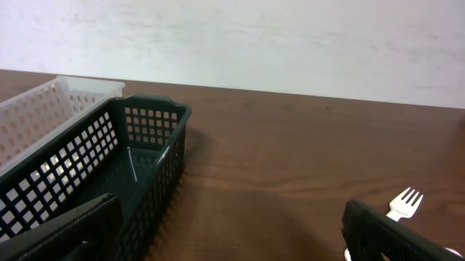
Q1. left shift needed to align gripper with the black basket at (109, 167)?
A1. yes

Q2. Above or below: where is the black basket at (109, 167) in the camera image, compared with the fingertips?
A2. above

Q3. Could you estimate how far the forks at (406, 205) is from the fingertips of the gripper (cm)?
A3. 32.6

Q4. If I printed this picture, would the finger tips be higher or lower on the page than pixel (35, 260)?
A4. higher

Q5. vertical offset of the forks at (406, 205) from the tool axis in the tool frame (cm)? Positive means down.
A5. 15.0

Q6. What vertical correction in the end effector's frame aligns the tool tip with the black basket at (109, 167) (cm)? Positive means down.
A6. 12.4

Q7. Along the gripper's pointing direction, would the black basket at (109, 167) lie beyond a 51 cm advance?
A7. no

